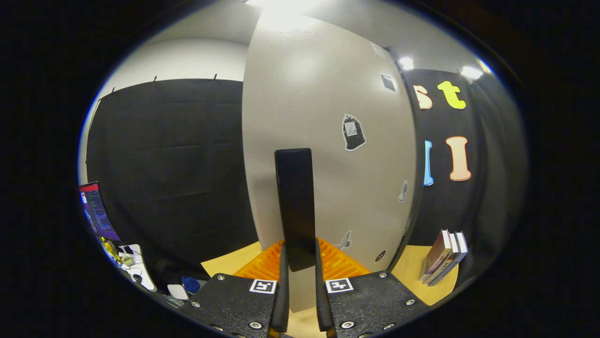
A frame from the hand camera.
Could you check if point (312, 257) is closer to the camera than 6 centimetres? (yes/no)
no
